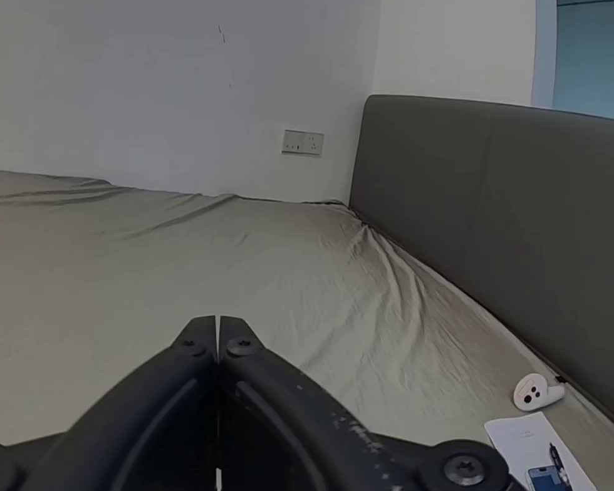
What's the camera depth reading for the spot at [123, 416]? Approx. 6.2 centimeters.
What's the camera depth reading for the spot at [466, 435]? Approx. 49.3 centimeters.
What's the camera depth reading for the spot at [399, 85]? Approx. 127.8 centimeters.
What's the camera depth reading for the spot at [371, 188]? Approx. 140.6 centimeters.
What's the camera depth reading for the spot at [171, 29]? Approx. 109.4 centimeters.
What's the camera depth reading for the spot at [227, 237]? Approx. 104.8 centimeters.
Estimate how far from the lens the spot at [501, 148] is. Approx. 79.8 centimeters.
